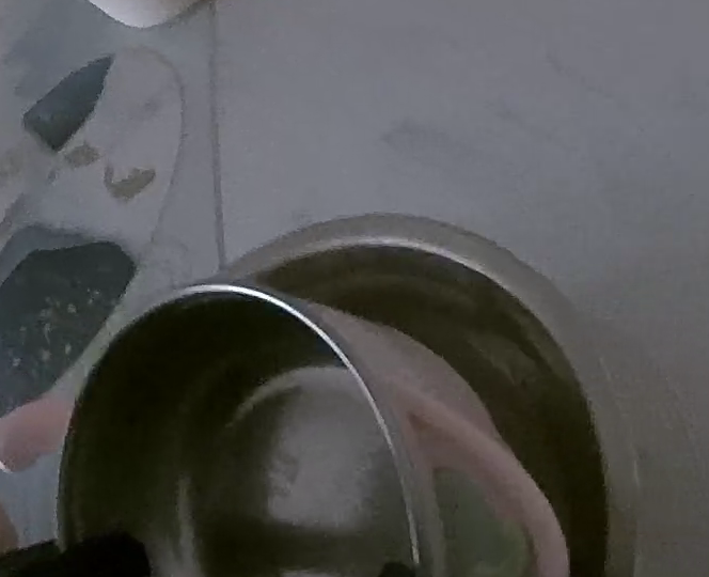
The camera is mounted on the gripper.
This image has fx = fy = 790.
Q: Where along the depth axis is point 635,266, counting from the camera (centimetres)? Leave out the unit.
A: 23.1
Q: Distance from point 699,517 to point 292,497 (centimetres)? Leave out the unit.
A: 10.8
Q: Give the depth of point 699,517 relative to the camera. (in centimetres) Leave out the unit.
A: 19.1
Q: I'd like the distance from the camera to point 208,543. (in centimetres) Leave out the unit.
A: 19.6
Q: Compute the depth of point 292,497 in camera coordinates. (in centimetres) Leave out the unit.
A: 19.0
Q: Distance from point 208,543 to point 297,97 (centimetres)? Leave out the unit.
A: 21.4
